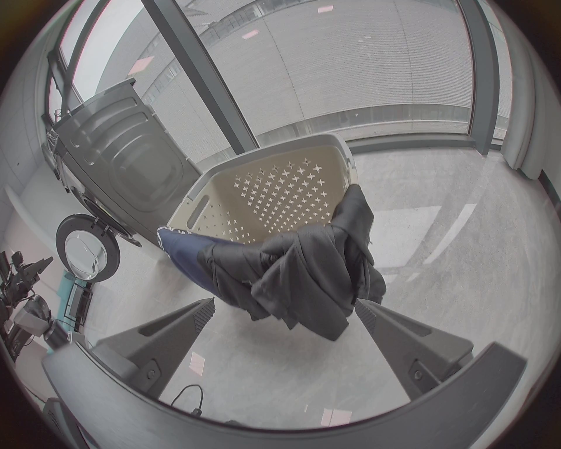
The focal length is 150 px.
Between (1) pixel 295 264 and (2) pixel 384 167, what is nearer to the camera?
(1) pixel 295 264

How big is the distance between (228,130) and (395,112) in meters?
0.933

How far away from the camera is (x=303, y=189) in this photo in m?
0.401

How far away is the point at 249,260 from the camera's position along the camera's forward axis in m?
0.195

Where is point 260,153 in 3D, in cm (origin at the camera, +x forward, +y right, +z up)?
(34.4, -5.0, 17.2)

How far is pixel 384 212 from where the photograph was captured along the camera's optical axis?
1.657 feet

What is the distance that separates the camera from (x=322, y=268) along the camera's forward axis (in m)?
0.134

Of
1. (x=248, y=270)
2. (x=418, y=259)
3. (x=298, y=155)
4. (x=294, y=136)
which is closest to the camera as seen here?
(x=248, y=270)

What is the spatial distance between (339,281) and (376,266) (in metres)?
0.356

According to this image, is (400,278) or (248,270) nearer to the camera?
(248,270)

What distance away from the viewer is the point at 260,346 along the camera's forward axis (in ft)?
1.267

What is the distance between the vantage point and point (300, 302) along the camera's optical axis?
0.493 ft

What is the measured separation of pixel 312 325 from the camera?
168mm

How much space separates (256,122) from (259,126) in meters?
0.032

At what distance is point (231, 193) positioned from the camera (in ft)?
1.504

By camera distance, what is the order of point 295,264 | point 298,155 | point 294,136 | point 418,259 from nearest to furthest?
point 295,264 < point 298,155 < point 418,259 < point 294,136

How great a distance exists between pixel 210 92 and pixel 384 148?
967mm

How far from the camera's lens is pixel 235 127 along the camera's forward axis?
73.6 centimetres

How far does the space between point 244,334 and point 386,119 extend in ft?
3.955

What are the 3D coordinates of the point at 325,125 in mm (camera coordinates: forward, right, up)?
(759, 256, 569)

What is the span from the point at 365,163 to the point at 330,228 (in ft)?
2.524

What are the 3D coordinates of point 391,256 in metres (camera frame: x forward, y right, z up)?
(0.404, 0.346, -0.100)

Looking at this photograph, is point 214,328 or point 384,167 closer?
point 214,328
